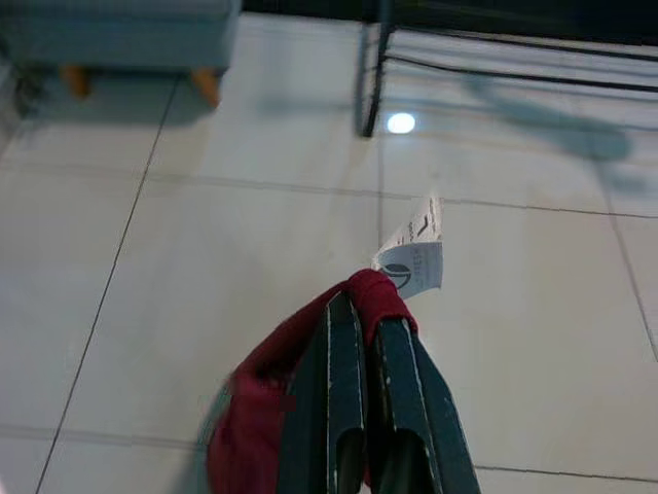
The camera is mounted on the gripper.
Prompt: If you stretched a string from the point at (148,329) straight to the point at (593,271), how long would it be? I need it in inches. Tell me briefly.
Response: Looks like 37.3 in.

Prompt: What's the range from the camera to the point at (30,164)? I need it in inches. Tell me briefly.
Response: It's 36.4 in away.

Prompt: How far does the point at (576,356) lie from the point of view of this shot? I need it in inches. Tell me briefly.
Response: 33.0 in.

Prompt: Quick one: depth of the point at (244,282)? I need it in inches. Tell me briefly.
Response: Approximately 33.4 in.

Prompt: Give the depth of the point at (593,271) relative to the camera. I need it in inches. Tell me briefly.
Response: Maybe 36.6 in.

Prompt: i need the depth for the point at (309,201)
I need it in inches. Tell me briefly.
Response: It's 36.8 in away.

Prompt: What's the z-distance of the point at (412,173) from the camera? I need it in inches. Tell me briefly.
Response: Approximately 38.9 in.

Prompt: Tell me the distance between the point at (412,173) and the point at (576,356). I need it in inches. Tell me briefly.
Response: It comes to 20.4 in.

